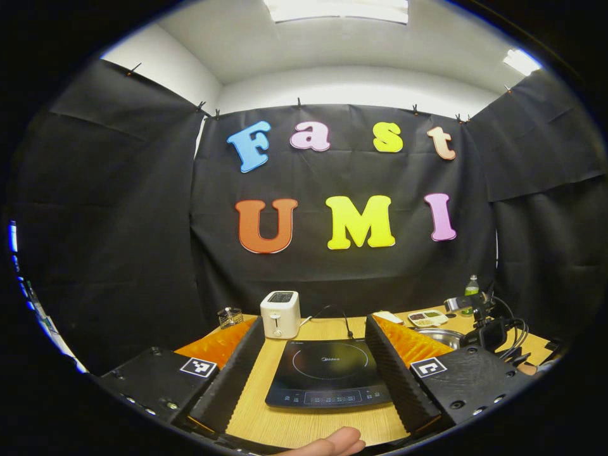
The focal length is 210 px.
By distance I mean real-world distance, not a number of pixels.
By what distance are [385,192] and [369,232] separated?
0.852 feet

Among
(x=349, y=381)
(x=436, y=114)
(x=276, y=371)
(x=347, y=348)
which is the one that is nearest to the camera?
(x=349, y=381)

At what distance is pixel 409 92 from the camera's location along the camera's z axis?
1158 millimetres

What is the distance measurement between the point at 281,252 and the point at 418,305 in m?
0.762

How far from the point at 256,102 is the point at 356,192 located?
1.202m

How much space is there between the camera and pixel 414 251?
0.902m

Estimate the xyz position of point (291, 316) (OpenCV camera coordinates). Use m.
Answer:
(-0.046, 0.338, 0.620)

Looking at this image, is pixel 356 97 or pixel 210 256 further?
pixel 356 97

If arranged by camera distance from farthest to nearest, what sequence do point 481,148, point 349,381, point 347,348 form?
point 481,148, point 347,348, point 349,381

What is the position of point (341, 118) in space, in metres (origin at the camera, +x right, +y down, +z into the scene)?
(0.220, -0.784, 1.081)

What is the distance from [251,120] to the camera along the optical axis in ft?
3.595

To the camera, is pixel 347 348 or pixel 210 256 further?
pixel 210 256

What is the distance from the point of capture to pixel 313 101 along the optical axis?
4.005ft

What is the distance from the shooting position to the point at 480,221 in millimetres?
834

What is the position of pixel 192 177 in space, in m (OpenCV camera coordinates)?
(-0.657, -0.339, 1.029)

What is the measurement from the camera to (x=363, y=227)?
0.963 metres

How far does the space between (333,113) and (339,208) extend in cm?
72.6

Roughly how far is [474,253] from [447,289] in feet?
0.928

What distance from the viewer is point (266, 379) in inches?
14.30

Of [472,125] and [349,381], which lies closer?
[349,381]

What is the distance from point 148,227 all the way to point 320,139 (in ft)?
3.405

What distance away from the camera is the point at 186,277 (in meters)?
0.864

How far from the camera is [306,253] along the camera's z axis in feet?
3.133
